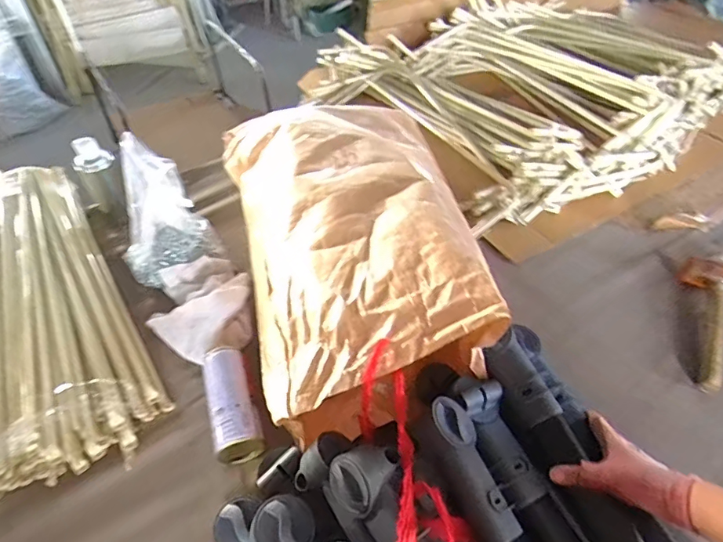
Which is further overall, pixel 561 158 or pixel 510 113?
pixel 510 113

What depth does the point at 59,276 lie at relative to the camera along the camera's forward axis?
2.751 ft

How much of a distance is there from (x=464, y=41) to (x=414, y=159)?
0.777 meters

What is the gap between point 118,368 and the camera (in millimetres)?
735

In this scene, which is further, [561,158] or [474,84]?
[474,84]

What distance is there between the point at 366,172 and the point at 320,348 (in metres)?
0.295

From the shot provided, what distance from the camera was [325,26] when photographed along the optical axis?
163.8cm

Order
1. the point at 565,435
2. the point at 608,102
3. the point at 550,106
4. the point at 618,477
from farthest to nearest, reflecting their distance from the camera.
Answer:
the point at 550,106 > the point at 608,102 > the point at 565,435 > the point at 618,477

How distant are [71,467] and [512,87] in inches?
52.43

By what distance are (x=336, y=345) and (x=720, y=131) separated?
1228mm

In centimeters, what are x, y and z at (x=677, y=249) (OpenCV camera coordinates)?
(65.1, -4.4, 98.3)

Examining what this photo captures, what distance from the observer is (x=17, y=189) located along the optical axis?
3.159 ft

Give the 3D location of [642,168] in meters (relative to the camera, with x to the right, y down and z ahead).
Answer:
(0.624, -0.227, 1.062)

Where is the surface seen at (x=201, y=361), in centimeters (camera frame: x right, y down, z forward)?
(-25.8, 14.5, 76.8)

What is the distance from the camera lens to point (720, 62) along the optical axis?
113.1 centimetres

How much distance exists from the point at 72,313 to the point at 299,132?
487 mm

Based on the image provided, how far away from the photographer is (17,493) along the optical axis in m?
0.638

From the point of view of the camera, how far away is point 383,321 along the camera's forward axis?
1.846ft

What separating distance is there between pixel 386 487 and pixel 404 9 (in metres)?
1.369

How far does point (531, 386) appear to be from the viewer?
616 mm

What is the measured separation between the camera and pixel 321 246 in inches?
25.87

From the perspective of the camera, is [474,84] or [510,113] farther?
[474,84]

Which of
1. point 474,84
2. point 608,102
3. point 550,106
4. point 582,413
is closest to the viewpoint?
point 582,413
